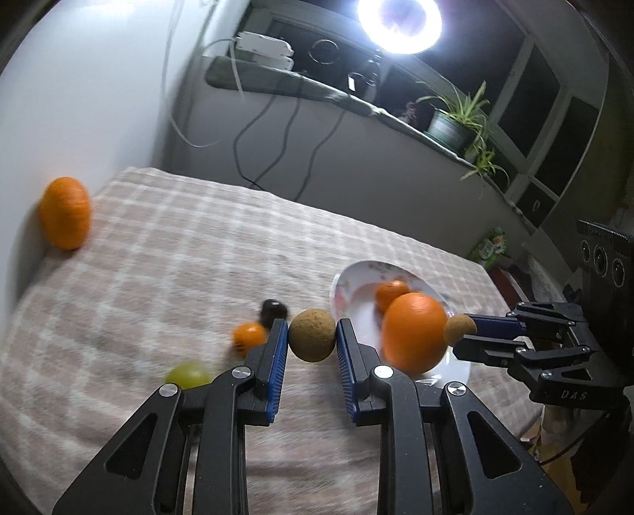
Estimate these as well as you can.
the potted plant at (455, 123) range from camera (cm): 58.0
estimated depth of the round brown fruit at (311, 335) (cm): 11.3
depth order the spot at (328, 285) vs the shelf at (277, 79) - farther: shelf at (277, 79)
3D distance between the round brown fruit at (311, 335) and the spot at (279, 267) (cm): 15.5
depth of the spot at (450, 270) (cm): 43.2
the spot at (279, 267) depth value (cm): 26.1
